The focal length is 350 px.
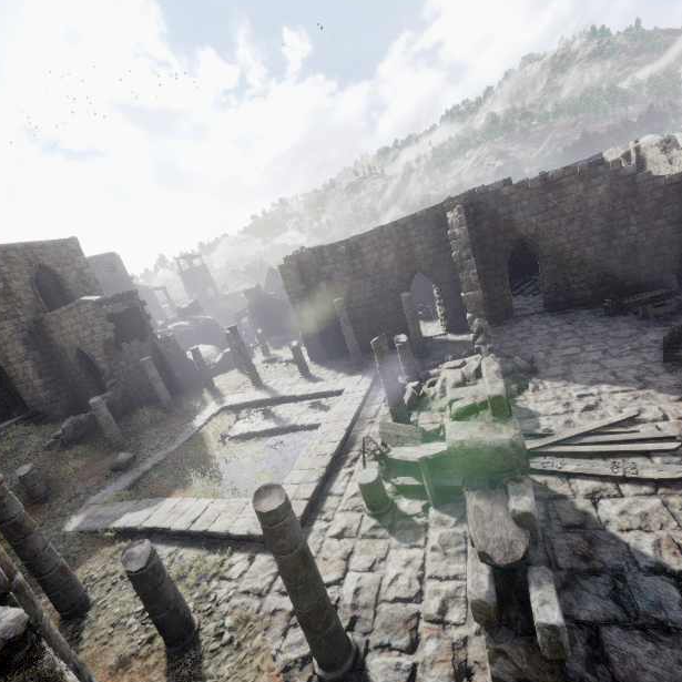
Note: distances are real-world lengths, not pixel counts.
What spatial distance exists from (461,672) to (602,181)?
62.1ft

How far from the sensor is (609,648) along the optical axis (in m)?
4.88

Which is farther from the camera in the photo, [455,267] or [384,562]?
[455,267]

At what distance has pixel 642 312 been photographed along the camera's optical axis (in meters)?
14.2

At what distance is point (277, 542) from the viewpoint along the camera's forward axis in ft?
16.4

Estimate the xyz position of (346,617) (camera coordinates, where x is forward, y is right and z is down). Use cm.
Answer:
(653, 11, 511)

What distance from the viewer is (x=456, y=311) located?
774 inches

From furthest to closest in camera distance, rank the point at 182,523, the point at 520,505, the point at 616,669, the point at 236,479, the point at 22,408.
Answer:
the point at 22,408 → the point at 236,479 → the point at 182,523 → the point at 616,669 → the point at 520,505

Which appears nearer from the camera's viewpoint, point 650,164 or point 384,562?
point 384,562

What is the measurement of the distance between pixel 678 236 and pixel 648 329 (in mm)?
5780

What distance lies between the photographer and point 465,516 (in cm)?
779

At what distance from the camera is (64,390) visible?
22.2m

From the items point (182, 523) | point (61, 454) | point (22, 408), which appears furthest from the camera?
point (22, 408)

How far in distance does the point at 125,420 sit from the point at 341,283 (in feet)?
46.5

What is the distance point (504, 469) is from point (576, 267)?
17.6 m

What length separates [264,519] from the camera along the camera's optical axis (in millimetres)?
4915

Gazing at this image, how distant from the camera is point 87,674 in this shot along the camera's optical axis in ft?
15.1

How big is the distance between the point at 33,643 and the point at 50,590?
22.4ft

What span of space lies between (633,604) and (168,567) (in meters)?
9.71

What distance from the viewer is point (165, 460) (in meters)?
15.4

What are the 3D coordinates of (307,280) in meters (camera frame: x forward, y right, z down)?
(21.74, -2.02, -3.72)

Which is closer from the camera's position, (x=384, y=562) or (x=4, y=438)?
(x=384, y=562)

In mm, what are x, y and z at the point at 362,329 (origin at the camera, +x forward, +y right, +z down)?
(21777, 1305, -677)
